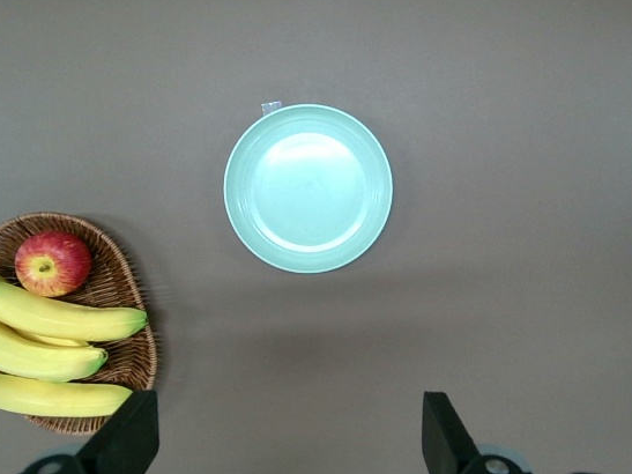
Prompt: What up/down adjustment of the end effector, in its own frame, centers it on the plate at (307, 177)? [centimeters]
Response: 9.4 cm up

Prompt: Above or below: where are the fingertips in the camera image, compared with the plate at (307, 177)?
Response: Below

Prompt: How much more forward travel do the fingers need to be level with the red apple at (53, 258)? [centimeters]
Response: 33.6 cm

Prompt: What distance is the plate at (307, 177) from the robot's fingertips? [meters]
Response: 0.398 m

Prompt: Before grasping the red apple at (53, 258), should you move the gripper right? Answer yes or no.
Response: No

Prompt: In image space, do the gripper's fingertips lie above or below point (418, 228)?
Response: Below

